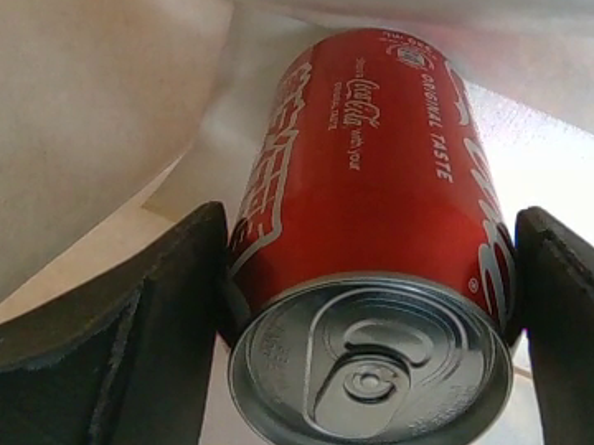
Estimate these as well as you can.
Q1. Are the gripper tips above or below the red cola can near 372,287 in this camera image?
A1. above

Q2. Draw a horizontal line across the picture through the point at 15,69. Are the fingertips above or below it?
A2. below

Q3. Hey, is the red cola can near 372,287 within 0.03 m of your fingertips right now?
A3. no

